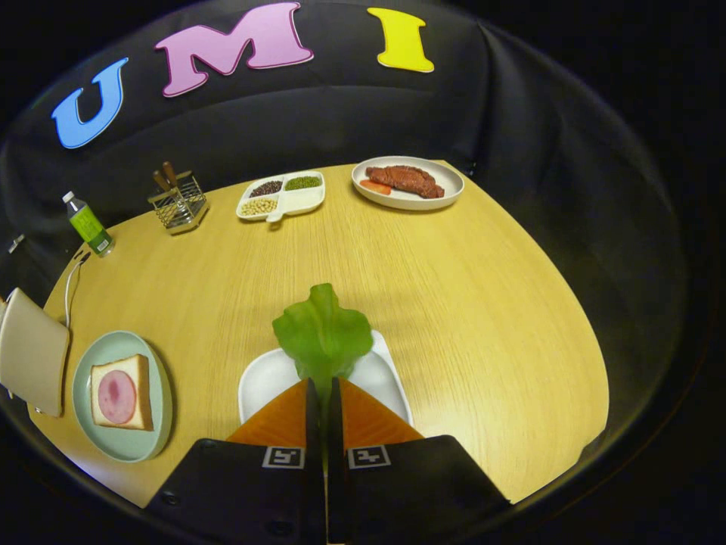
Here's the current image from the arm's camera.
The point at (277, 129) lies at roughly 46cm from the camera.
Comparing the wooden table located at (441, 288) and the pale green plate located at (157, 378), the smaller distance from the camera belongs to the pale green plate.
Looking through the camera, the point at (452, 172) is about 41cm away.
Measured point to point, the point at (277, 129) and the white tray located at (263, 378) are 57cm apart.
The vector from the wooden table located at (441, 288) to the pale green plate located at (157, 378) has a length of 31cm.
